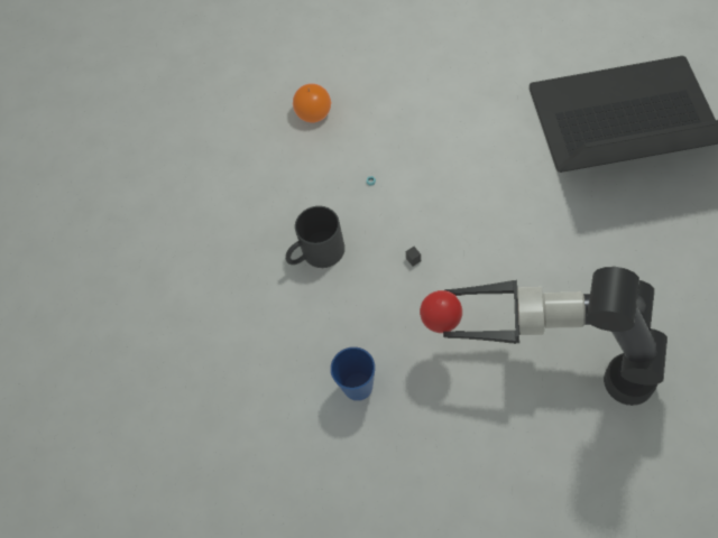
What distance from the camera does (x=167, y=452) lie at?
1.30 metres

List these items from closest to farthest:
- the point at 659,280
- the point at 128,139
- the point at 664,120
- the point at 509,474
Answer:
the point at 509,474 < the point at 659,280 < the point at 664,120 < the point at 128,139

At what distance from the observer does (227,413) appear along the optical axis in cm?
132.2

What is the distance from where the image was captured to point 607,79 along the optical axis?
5.126 feet

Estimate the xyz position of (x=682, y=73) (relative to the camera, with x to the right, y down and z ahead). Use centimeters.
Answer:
(64.5, -39.0, 155.1)

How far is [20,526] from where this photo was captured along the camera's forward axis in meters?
1.27

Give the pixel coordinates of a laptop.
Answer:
(629,112)

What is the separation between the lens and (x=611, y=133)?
1.50 meters

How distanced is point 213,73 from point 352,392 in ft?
2.65

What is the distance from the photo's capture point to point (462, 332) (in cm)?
120.1

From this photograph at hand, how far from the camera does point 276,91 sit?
164.3 cm

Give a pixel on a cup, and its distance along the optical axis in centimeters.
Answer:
(353, 372), 132.5 centimeters

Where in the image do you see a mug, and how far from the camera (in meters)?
(316,231), 1.464 meters

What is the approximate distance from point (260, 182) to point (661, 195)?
2.485 ft

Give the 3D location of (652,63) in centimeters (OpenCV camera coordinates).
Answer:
(59.1, -41.5, 157.0)

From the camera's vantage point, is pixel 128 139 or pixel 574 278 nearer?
pixel 574 278

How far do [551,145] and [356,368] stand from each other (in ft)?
1.91

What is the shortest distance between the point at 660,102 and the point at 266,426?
38.24 inches

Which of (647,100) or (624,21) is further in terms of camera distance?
(624,21)

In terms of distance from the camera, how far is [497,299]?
1372 mm
